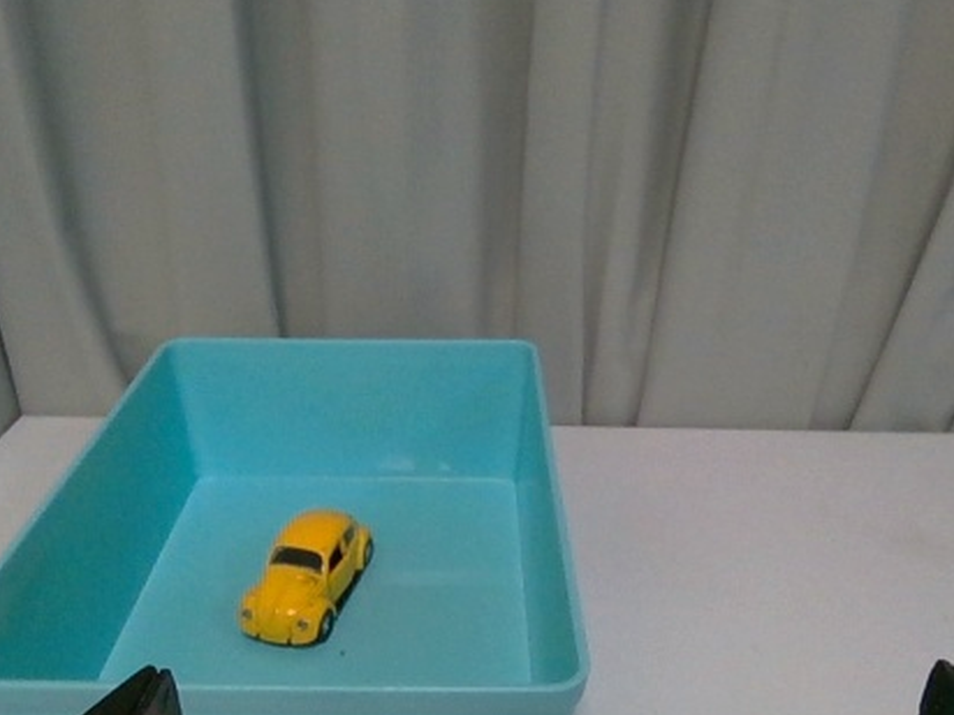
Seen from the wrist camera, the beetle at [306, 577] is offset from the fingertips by 82 mm to the left.
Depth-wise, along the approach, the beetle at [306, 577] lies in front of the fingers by 303 mm.
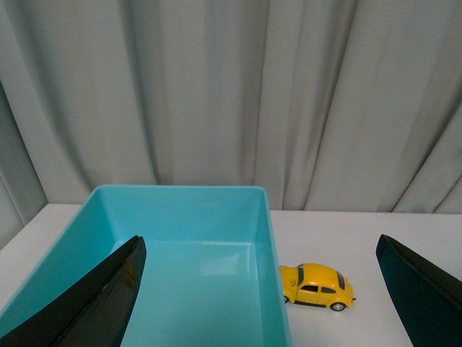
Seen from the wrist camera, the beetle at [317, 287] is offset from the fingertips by 96 mm to the right.
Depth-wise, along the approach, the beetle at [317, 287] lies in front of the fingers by 154 mm.
